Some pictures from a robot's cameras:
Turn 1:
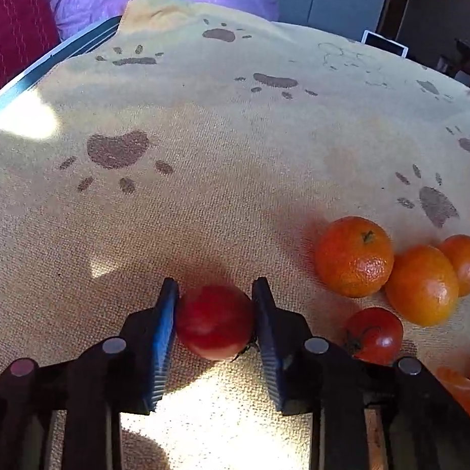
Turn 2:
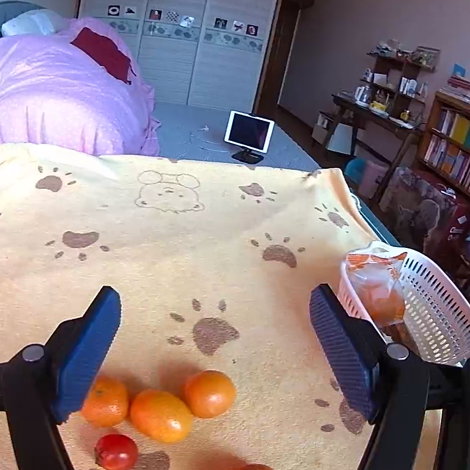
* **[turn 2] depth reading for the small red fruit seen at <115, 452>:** 14.7 cm
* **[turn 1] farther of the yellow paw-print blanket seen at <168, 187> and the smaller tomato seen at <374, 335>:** the yellow paw-print blanket
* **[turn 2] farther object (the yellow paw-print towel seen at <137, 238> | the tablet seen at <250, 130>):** the tablet
